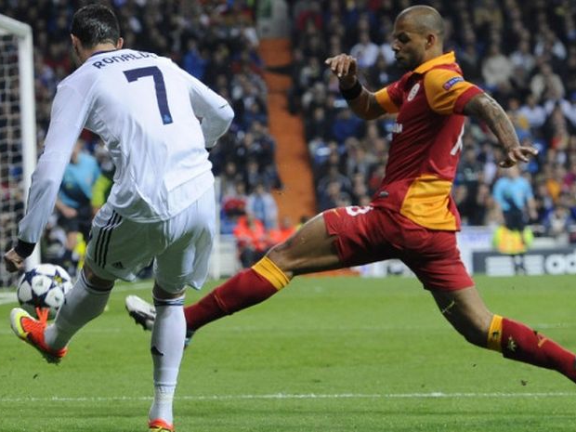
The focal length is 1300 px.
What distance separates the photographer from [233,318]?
13.8 metres

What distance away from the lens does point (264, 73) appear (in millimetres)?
29896

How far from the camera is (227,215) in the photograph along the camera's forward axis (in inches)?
946

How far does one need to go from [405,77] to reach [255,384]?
104 inches

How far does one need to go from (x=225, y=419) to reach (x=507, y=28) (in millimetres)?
23746

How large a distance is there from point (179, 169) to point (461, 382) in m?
3.47

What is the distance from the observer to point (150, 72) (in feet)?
19.9

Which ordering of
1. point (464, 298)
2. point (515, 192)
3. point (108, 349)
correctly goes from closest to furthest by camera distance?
point (464, 298) → point (108, 349) → point (515, 192)

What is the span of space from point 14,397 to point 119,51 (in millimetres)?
2837

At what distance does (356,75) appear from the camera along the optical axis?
741 cm

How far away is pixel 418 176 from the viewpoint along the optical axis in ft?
22.5

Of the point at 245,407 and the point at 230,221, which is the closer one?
the point at 245,407

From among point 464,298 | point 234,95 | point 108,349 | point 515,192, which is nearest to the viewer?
point 464,298

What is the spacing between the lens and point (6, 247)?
1870 cm

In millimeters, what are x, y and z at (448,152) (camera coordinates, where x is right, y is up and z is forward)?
(852, 336, 6884)

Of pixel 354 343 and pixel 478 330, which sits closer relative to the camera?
pixel 478 330

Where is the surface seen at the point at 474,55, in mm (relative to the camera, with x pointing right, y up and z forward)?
(4063, 3506, 28234)

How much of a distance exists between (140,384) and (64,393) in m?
0.67

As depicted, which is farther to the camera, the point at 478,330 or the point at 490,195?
the point at 490,195

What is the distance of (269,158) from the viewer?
26.0 metres

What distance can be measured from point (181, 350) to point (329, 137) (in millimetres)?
21029

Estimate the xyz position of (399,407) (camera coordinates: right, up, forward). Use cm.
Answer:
(65, -111, 753)

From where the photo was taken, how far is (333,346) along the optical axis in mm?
11044
